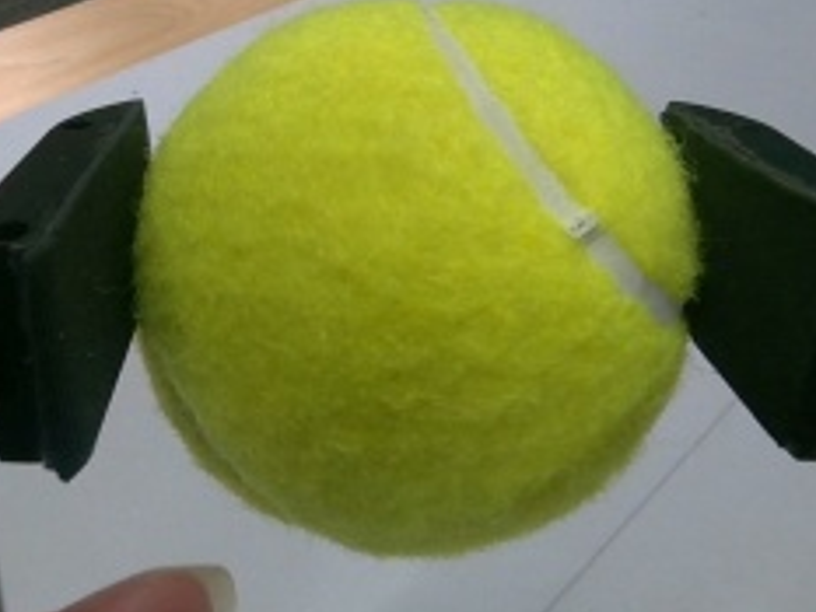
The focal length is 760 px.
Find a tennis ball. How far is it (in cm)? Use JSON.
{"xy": [408, 274], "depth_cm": 5.8}
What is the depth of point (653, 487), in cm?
24.9
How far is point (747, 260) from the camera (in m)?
0.084
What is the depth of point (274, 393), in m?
0.063
